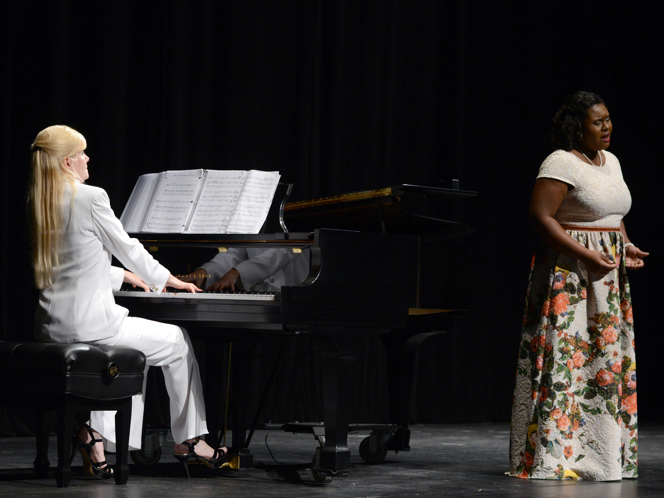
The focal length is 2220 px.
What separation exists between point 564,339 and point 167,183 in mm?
1678

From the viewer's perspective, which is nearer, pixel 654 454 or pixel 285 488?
pixel 285 488

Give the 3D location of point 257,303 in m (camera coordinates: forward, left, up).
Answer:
(7.72, 0.26, -0.19)

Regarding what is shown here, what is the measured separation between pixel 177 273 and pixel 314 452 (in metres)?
2.06

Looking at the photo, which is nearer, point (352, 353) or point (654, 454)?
point (352, 353)

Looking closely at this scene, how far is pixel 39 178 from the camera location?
7.63 m

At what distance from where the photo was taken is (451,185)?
35.0ft

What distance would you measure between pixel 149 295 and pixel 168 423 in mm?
4310

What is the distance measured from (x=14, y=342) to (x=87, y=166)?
444cm

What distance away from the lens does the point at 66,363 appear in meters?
7.15

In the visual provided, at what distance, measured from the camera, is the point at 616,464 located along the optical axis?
813cm

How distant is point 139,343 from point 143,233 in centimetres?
76

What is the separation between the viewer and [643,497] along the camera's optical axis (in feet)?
24.2

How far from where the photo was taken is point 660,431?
1344 cm

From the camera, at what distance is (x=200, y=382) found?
8.03 meters

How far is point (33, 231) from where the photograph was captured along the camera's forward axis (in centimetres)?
763

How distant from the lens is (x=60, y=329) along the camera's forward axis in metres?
7.62

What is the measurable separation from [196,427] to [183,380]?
191mm

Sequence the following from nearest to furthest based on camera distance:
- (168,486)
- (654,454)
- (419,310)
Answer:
(168,486) → (419,310) → (654,454)

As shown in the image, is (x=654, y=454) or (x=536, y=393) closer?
(x=536, y=393)

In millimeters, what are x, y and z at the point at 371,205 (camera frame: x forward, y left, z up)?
(8702, -154, 170)

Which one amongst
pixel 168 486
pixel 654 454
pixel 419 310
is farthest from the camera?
pixel 654 454

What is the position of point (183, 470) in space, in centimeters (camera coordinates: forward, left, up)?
(857, 57, -85)
